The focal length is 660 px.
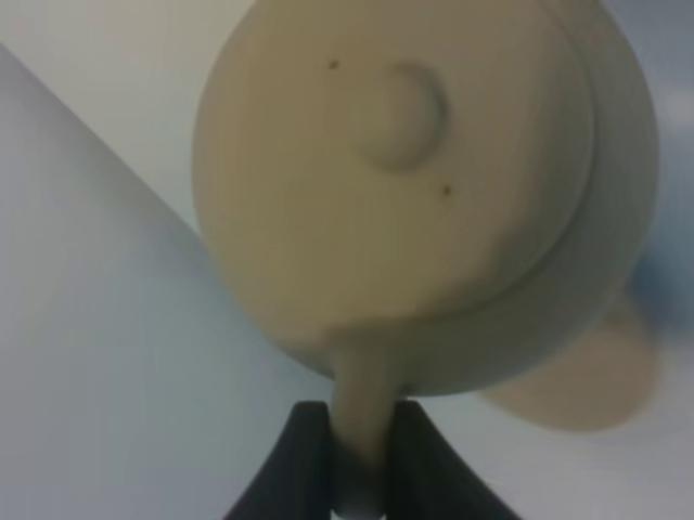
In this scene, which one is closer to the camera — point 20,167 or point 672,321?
point 672,321

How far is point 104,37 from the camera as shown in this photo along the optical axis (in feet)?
1.261

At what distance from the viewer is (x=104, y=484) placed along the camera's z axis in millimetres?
468

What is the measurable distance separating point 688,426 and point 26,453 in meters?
0.406

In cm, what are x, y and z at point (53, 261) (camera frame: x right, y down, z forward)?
(-19.6, 0.3, 44.6)

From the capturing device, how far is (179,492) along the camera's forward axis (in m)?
0.481

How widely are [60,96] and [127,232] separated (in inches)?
3.77

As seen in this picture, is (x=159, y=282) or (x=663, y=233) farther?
(x=159, y=282)

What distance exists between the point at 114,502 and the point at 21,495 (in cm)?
6.1

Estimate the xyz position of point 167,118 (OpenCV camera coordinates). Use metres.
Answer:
(-0.106, -0.082, 0.396)

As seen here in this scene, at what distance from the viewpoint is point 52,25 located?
0.396m

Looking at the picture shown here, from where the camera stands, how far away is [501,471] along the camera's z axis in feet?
1.354

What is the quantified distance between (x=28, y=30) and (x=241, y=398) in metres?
0.281

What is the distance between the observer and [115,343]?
0.463 meters

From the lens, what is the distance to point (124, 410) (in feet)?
1.542

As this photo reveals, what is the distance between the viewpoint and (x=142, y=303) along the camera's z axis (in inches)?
18.16

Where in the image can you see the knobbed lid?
(403, 114)
